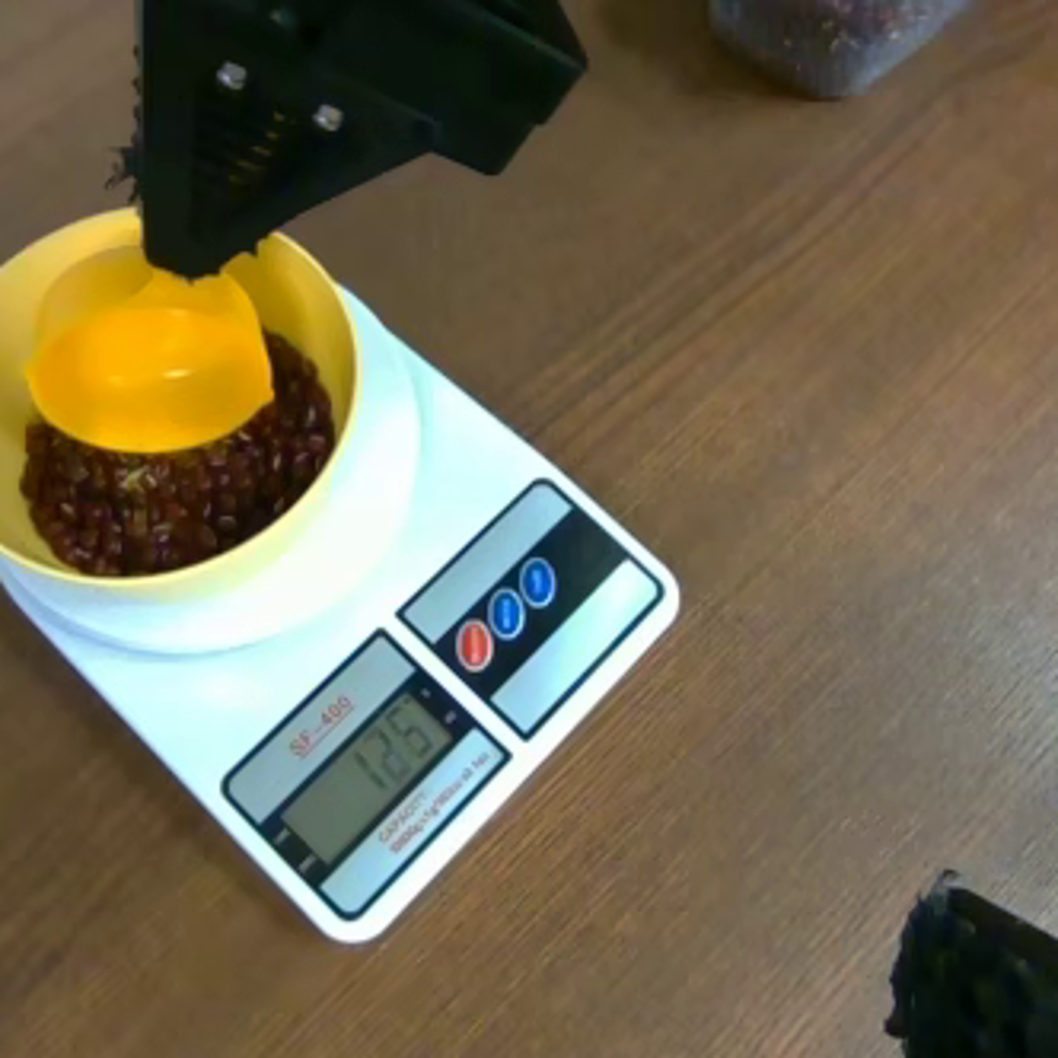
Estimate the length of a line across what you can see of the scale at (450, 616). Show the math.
Real size ≈ 15.1 cm
Edge pixels: (164, 764), (502, 426)
Size in pixels = √((502 - 164)² + (764 - 426)²) = 478 px
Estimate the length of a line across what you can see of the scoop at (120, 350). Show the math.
Real size ≈ 6.2 cm
Edge pixels: (36, 350), (266, 350)
Size in pixels = 266 - 36 = 230 px
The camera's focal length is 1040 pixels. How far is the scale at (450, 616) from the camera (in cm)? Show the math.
Distance from the camera = focal length × real size / size in pixels = 1040 × 15.1 / 478 = 32.9 cm
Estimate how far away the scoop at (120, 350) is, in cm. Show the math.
Distance from the camera = focal length × real size / size in pixels = 1040 × 6.2 / 230 = 28.0 cm
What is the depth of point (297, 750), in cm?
30.5
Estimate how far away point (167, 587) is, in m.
0.28
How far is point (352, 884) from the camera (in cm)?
29.4
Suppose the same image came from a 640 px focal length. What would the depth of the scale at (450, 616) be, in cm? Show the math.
Distance from the camera = focal length × real size / size in pixels = 640 × 15.1 / 478 = 20.2 cm
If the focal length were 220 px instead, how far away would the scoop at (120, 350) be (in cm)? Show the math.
Distance from the camera = focal length × real size / size in pixels = 220 × 6.2 / 230 = 5.9 cm
